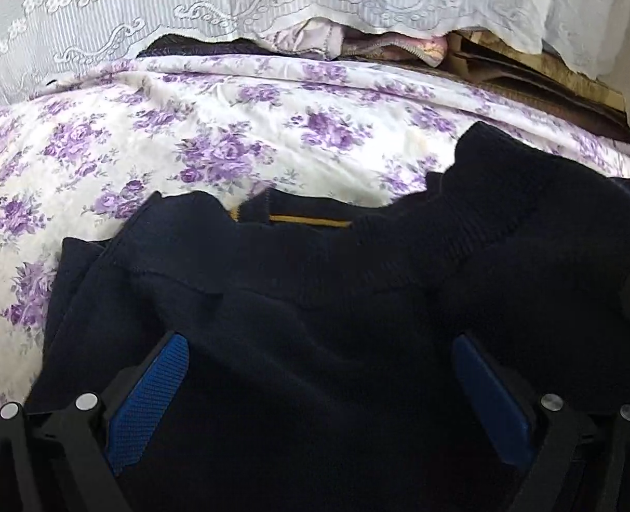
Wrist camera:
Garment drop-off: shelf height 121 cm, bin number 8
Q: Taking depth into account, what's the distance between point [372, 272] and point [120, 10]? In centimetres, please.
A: about 49.4cm
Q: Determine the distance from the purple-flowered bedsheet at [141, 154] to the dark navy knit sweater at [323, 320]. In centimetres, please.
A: about 20.9cm
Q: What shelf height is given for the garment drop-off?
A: The shelf height given is 121 cm.
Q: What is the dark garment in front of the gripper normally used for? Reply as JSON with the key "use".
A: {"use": "wearing as clothing to keep warm"}
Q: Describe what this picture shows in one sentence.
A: A dark knit garment lies on white fabric printed with purple flowers, with two gripper fingers with blue pads in the foreground and white lacy fabric at the top.
